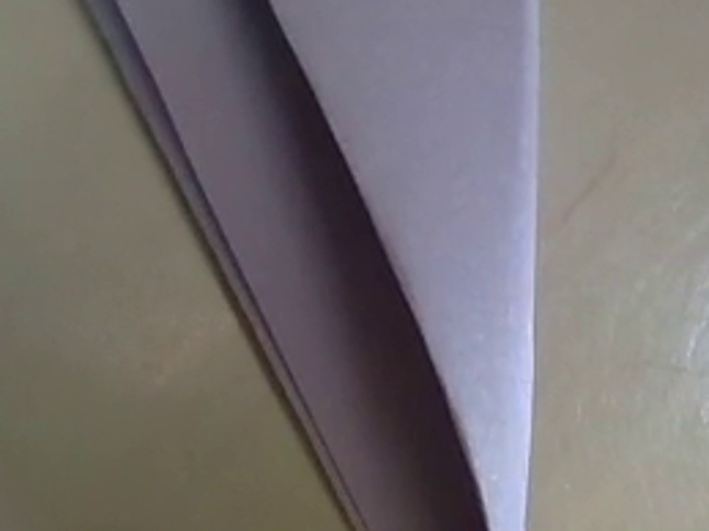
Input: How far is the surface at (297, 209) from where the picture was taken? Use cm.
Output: approximately 7.6 cm
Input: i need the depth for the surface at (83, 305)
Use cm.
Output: approximately 6.9 cm
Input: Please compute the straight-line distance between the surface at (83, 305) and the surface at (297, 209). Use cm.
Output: approximately 1.6 cm
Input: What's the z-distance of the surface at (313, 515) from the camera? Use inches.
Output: approximately 3.2 in
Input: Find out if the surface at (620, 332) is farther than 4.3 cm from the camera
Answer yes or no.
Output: yes
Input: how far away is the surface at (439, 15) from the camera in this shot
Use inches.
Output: approximately 3.1 in
